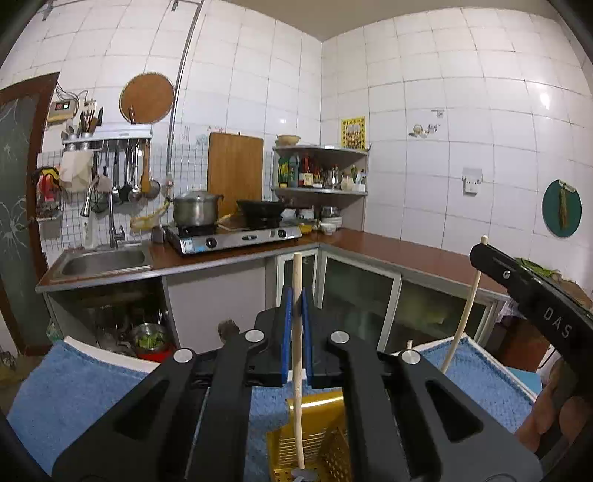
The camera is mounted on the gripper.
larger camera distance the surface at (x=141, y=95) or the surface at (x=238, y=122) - the surface at (x=238, y=122)
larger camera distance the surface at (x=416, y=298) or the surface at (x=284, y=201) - the surface at (x=284, y=201)
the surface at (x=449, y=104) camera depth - 1.12 m
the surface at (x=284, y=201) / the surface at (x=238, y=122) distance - 0.73 m
